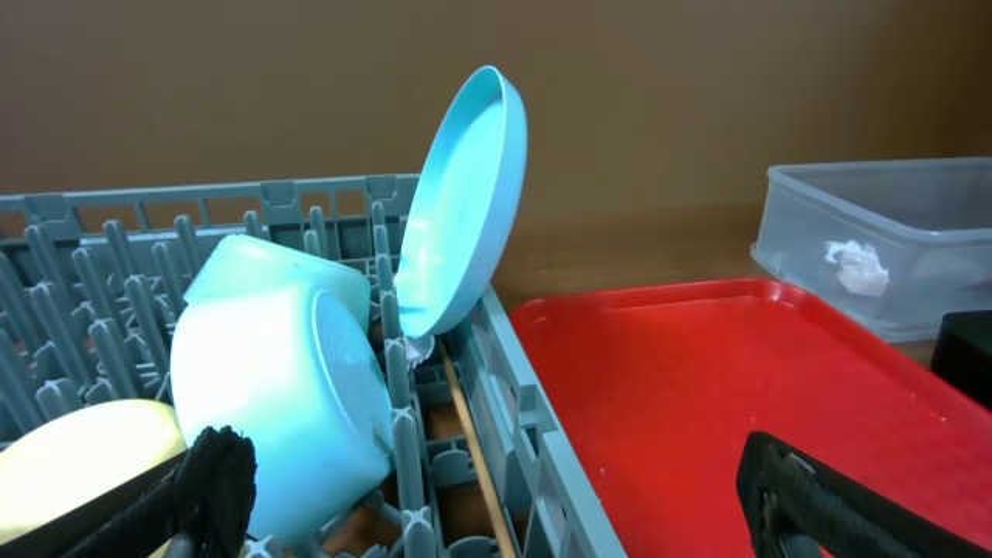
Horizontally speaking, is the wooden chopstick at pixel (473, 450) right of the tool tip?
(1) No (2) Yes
1
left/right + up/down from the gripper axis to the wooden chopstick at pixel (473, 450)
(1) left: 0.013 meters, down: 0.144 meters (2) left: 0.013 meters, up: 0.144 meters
1
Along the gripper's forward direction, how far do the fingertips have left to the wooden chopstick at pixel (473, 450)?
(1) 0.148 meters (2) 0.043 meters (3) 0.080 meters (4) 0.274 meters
1
